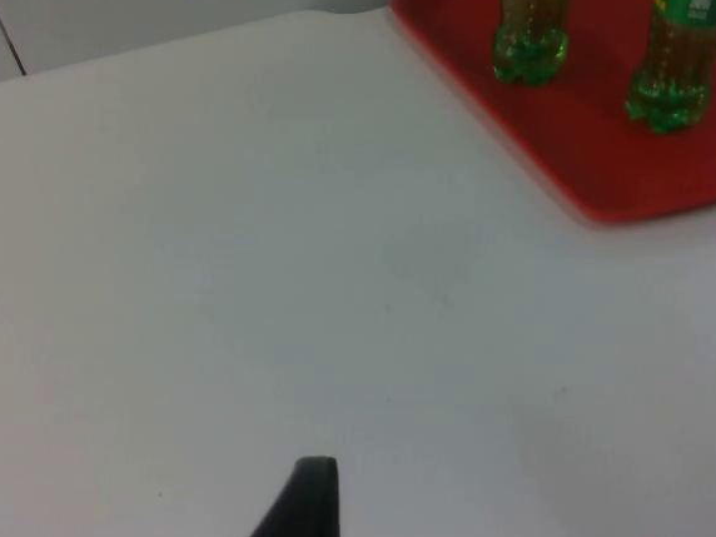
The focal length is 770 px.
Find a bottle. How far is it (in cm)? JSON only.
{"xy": [692, 14], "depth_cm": 51.9}
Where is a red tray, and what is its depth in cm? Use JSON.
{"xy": [622, 172], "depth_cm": 56.8}
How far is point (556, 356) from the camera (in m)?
0.472
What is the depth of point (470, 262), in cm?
52.5
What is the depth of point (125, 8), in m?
0.689
